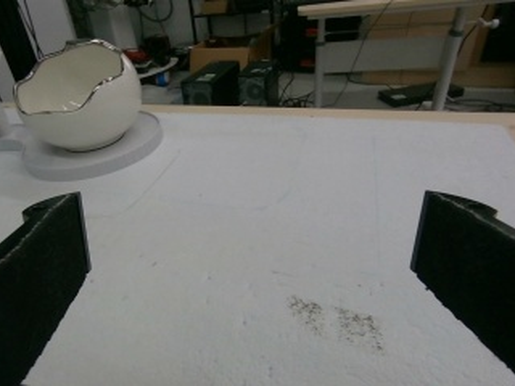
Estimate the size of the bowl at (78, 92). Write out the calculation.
Physical size ≈ 13.1 cm
Edges: (25, 126), (136, 70)
Size in pixels = √((136 − 25)² + (126 − 70)²) = 124 px
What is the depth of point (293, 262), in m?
0.237
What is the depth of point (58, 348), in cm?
20.1
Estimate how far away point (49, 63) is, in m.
0.412
